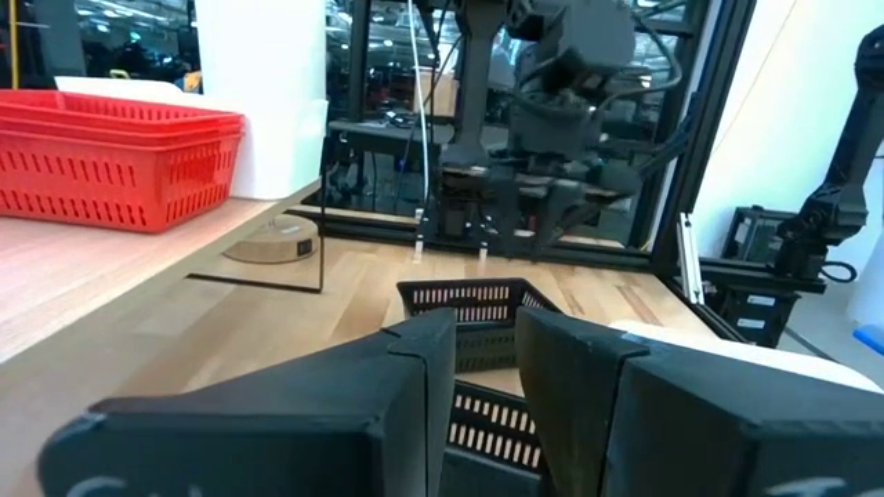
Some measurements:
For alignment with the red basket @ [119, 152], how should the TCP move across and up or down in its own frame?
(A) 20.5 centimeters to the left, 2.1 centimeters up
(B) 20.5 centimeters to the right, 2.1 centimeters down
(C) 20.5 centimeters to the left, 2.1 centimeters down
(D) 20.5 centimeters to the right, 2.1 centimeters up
(A)
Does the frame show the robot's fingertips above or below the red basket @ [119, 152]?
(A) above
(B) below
(B)
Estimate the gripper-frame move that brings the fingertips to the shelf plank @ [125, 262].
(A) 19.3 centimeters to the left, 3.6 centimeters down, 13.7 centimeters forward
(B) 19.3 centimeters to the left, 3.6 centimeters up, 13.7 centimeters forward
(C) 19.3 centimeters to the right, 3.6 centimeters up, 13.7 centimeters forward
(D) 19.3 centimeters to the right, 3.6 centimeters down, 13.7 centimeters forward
(A)
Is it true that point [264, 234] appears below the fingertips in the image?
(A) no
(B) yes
(A)
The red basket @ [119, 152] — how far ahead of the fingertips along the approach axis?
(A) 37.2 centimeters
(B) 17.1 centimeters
(B)
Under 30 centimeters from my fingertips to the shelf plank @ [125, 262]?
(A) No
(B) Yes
(B)
